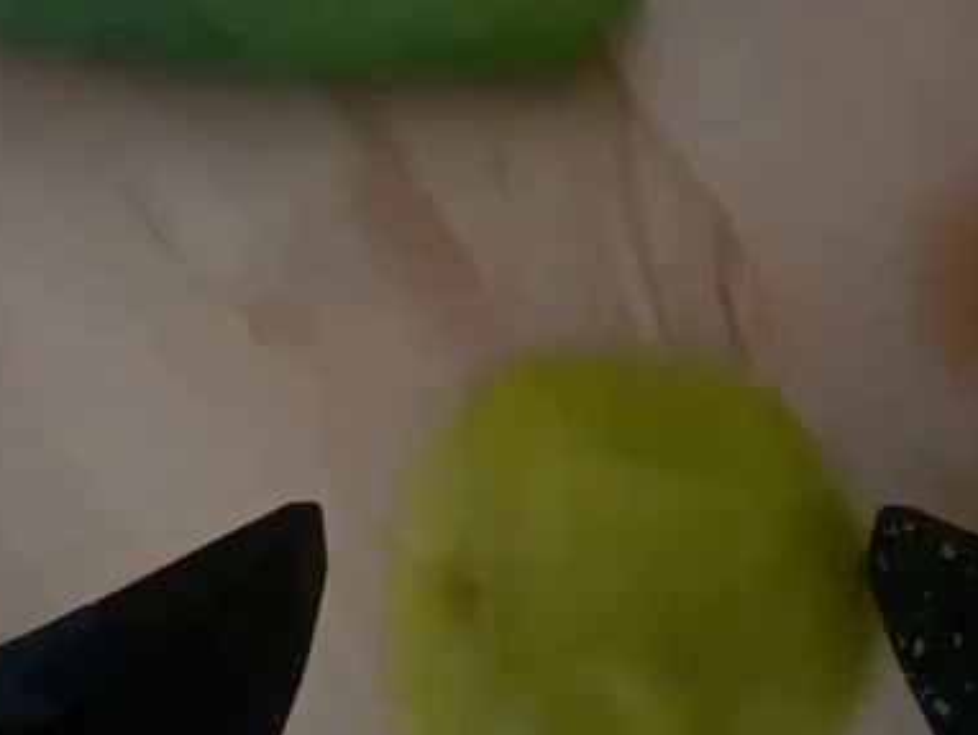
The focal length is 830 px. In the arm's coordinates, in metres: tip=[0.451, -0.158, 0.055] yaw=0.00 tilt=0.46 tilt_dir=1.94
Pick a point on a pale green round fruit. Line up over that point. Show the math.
Pale green round fruit: at (618, 608)
Going straight down, the gripper lands at: (618, 548)
Offset right in the image ≈ 0.000 m
Offset up in the image ≈ -0.008 m
Image right, in the arm's axes = (cos(yaw), sin(yaw)) = (cos(0.00), sin(0.00)) = (1.000, 0.000)
Image up, in the arm's axes = (-sin(yaw), cos(yaw)) = (0.000, 1.000)
Move = offset right × image right + offset up × image up = 0.000 × (1.000, 0.000) + (-0.008) × (0.000, 1.000) = (0.000, -0.008) m
New position = tip + move = (0.451, -0.158) + (0.000, -0.008) = (0.451, -0.166) m
Length of the move = √(0.000² + (-0.008)²) = 0.008 m
Lined up before the move (within 0.02 m)? 0.008 < 0.02, so yes
